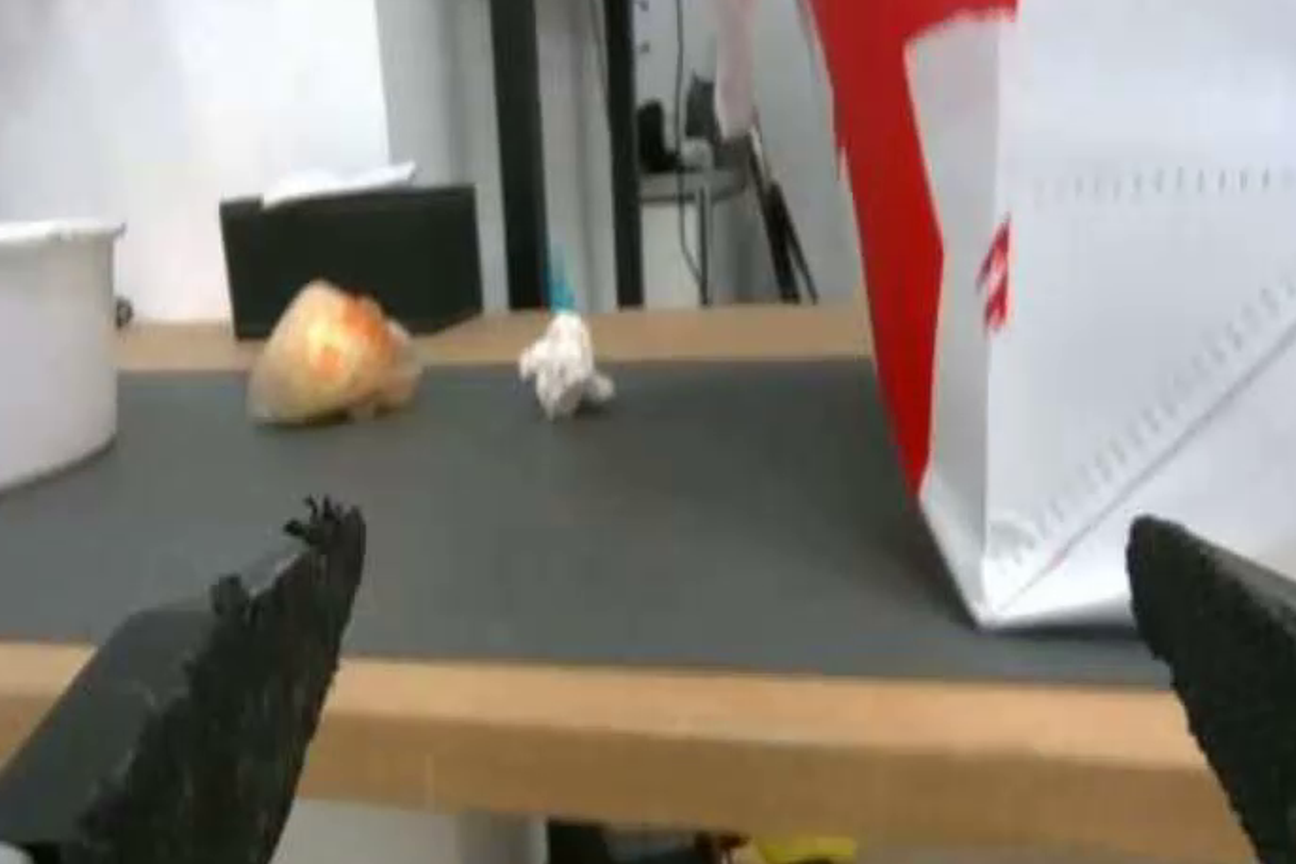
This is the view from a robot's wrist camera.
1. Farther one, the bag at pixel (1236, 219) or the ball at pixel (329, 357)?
The ball.
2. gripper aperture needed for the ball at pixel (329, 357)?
9.2cm.
